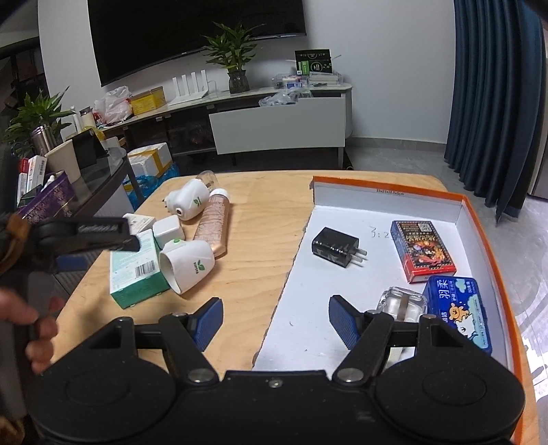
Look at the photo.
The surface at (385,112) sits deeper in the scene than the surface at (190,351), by 50 inches.
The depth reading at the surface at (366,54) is 44 inches.
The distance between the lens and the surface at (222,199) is 15 inches.
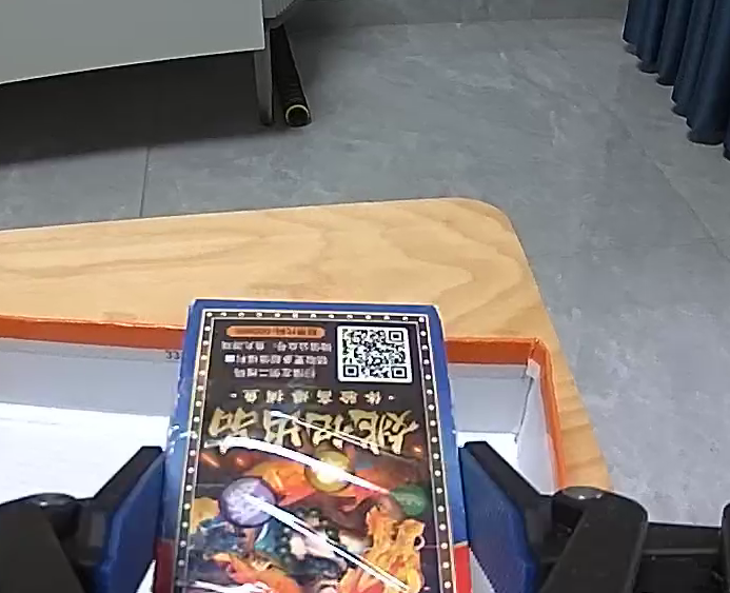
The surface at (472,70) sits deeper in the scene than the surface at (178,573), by 51 inches.
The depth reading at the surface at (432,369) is 6 inches.
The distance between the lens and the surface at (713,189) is 44 inches.
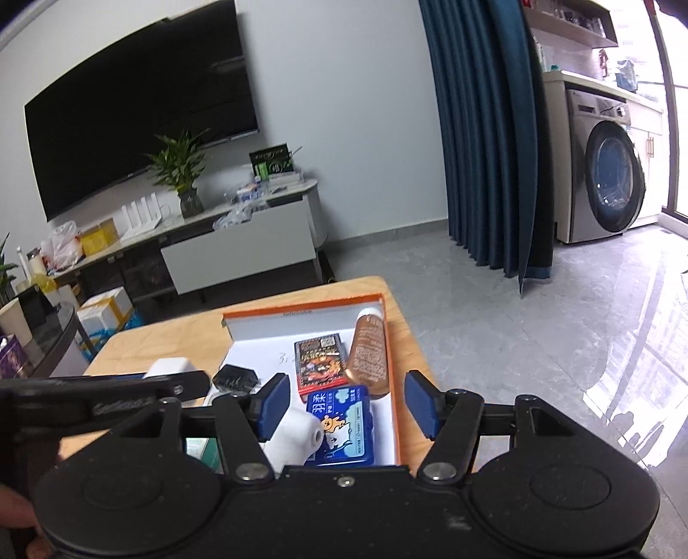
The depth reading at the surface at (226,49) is 43 inches.
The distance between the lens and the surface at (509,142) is 37 inches.
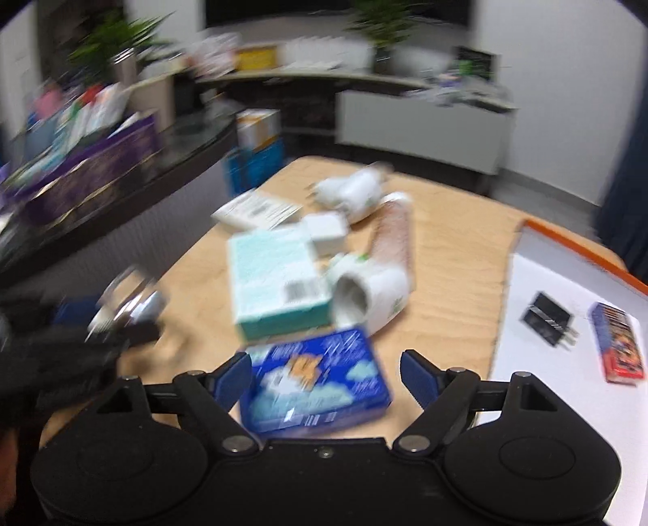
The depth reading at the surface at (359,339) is 7 inches.
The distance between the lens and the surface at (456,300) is 10 inches.
